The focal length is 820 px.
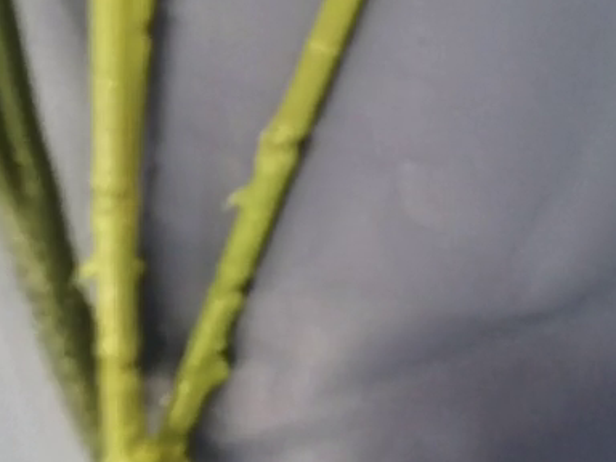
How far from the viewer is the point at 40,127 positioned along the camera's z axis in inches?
4.55

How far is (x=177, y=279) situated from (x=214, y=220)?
0.037 ft

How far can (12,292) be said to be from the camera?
0.131 metres

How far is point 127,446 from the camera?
119 mm

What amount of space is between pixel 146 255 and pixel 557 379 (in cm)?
6.2

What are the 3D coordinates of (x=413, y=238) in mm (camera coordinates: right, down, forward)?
(14, 1, 110)

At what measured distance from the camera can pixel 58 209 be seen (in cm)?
11.8

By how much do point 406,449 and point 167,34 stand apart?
6.9 cm

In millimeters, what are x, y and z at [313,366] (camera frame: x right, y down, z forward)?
(1, 19, 117)

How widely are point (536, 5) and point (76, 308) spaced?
78 mm

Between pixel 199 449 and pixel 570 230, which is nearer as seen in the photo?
pixel 570 230

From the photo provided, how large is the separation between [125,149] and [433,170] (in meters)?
0.045

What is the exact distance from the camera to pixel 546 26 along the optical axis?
0.329 feet

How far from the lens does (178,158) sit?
4.63 inches

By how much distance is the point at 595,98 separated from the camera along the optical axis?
0.100m

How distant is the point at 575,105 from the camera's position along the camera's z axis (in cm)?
10.1

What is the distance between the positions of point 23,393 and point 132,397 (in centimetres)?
2.6

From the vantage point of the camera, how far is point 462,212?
0.352ft

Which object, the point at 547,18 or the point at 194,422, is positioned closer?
the point at 547,18

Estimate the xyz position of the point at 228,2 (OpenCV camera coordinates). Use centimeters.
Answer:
(-1.1, -3.2, 11.1)
